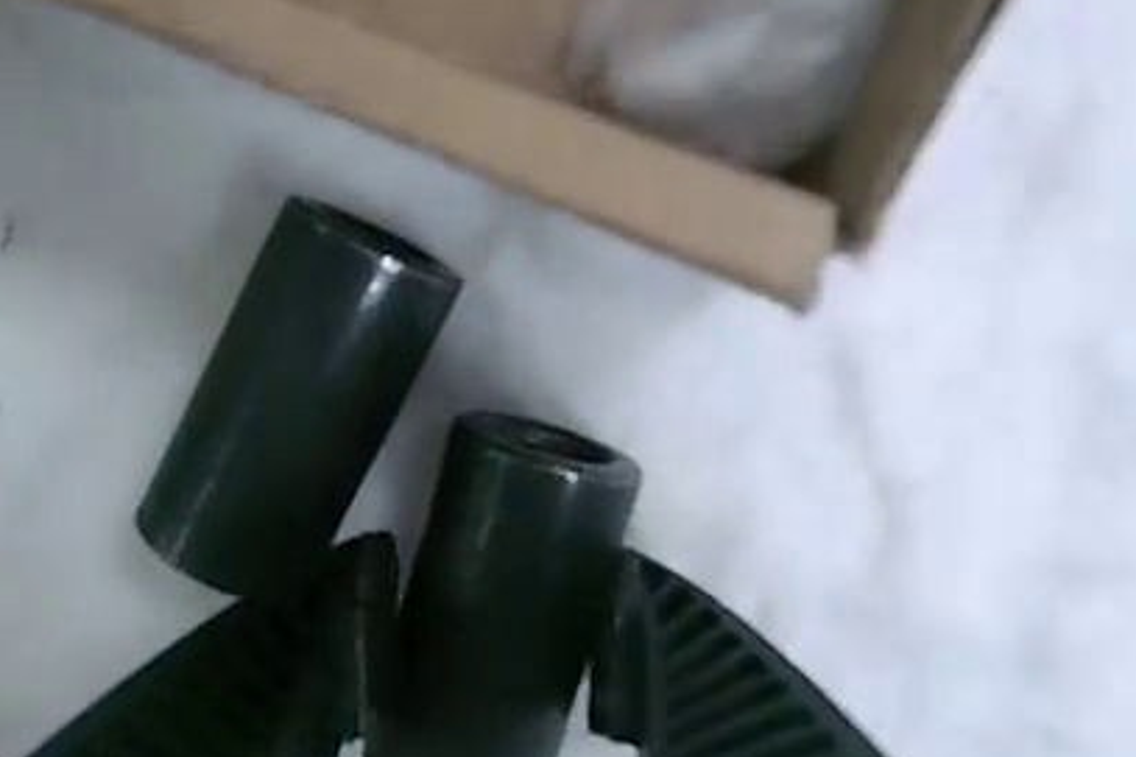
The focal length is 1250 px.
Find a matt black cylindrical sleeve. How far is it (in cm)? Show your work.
Location: (498, 674)
Opposite edges: (403, 590), (593, 655)
Apparent span = √((593 - 403)² + (655 - 590)²) = 201 px
Real span ≈ 1.9 cm
Depth = focal length · real span / apparent span = 1250 · 1.9 / 201 = 11.8 cm
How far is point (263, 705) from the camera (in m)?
0.104
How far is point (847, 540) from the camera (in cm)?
13.3
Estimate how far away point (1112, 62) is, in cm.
12.4
